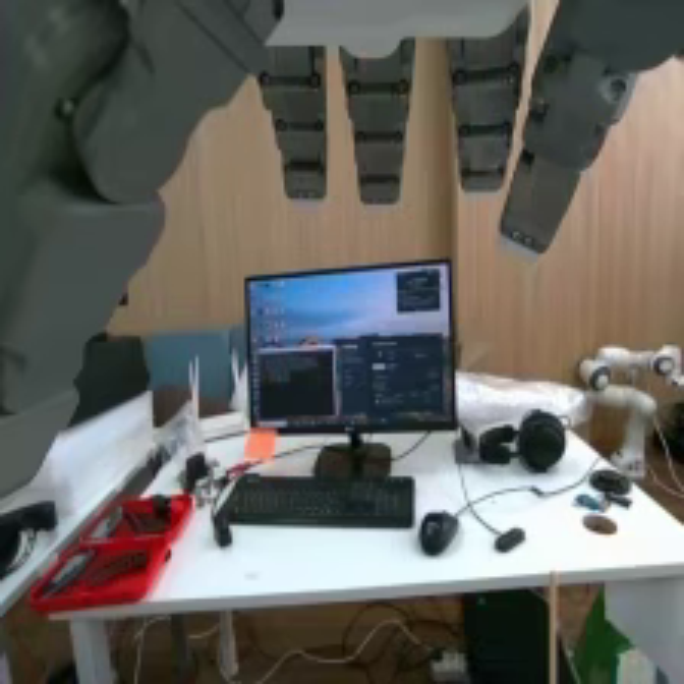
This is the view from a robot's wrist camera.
Question: how far away is the mouse at (x=438, y=529) from the camera in this shot
Tell me briefly.
Answer: Close to 79.3 cm.

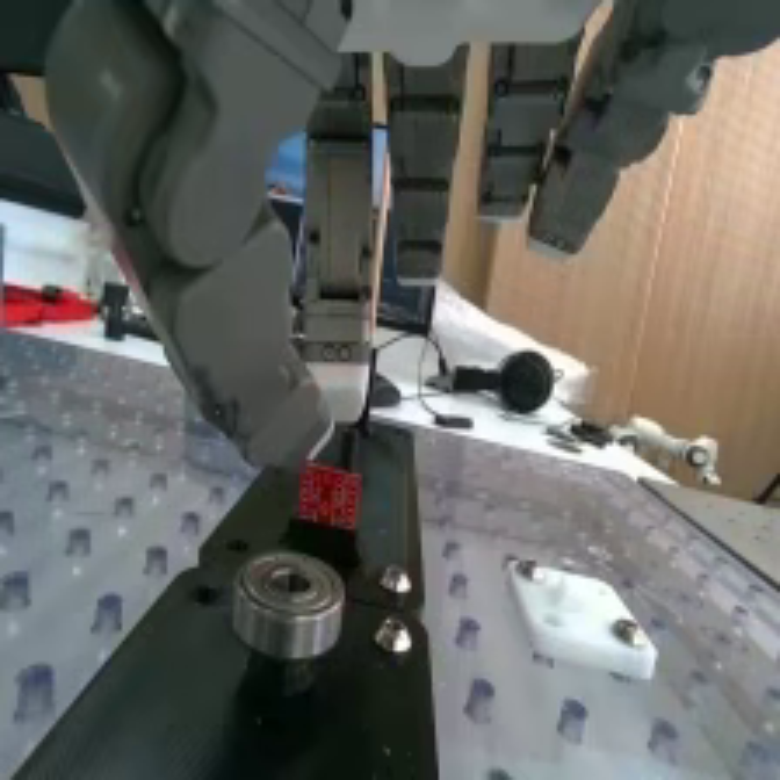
Question: how far away is the small red perforated board from the camera in this shot
Tell me briefly.
Answer: Close to 15.6 cm.

